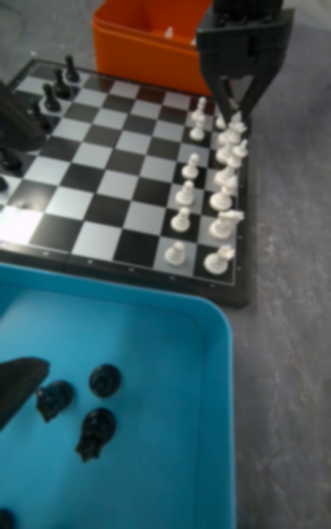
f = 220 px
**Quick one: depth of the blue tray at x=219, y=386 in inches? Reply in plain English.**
I'd say 4.9 in.

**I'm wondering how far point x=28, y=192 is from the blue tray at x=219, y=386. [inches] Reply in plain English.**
I get 8.1 in.

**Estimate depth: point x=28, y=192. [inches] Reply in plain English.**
About 7.5 in.

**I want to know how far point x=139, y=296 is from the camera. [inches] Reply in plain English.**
Roughly 5.6 in from the viewpoint.

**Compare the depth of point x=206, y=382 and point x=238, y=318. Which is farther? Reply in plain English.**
Probably point x=238, y=318.

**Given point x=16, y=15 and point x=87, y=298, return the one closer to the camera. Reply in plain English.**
Going with point x=87, y=298.

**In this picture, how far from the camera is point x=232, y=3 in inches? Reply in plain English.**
It's about 6.1 in away.

